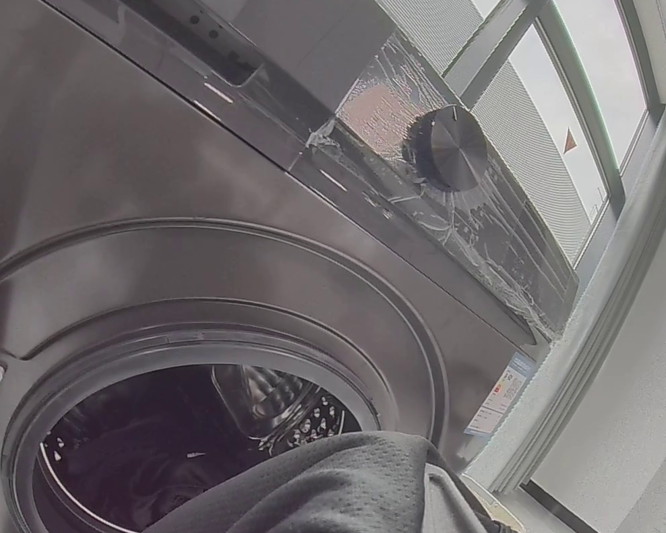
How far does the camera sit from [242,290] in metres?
0.213

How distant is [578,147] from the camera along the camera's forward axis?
1420mm

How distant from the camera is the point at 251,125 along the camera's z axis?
0.176 m

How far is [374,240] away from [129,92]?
162mm

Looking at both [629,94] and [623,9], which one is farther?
[629,94]

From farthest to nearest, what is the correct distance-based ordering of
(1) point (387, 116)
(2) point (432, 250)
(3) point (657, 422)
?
1. (3) point (657, 422)
2. (2) point (432, 250)
3. (1) point (387, 116)

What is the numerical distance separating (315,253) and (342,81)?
10.2 centimetres

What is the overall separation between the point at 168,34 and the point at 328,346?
213mm

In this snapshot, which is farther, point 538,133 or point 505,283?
point 538,133

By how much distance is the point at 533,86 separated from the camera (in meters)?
1.165

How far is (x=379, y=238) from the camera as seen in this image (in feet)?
0.748

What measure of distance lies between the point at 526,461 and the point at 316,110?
7.463 ft

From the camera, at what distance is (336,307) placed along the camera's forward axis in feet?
0.794

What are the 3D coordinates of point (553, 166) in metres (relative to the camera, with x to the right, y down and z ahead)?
(0.986, -0.474, 1.369)

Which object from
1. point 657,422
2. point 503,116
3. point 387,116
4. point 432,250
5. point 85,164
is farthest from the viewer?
point 657,422

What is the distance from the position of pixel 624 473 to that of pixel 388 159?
2472 mm

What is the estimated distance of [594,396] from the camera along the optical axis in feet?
5.757

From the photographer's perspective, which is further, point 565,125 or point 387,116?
point 565,125

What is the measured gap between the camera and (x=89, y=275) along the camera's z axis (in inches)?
6.78

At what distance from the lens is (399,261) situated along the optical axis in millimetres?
240

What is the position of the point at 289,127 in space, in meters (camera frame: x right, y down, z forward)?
(-0.024, -0.074, 0.182)

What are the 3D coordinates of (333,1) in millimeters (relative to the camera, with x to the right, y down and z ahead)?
(-5, -149, 172)

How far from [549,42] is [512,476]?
228.1cm
